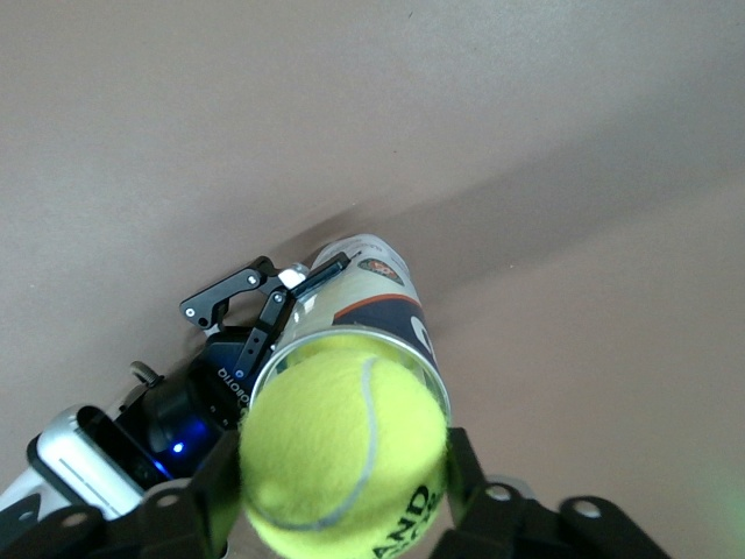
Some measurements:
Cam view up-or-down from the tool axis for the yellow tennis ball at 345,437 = up
